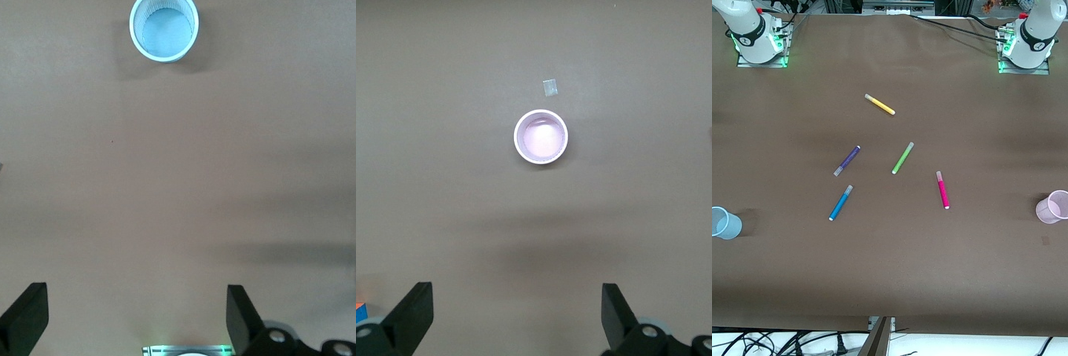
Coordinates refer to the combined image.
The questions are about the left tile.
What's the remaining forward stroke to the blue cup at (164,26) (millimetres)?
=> About 347 millimetres.
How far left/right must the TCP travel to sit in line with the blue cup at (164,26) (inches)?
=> 0.7 inches right.
